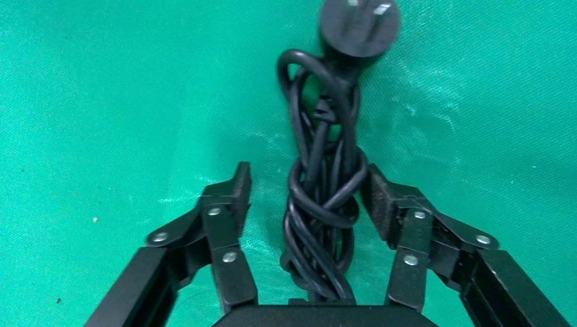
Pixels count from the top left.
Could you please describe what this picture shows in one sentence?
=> A bundled black cable with a round plug lies on a green surface, with the two black jaws of a gripper on either side of it.
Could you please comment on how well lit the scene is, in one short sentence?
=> The scene is brightly lit, with slight glare on the green surface.
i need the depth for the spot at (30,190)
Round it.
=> 0.19 meters
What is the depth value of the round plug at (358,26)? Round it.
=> 0.12 meters
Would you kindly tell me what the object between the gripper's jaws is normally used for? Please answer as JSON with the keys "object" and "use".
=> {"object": "power cord", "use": "connecting an electrical device to a power outlet"}
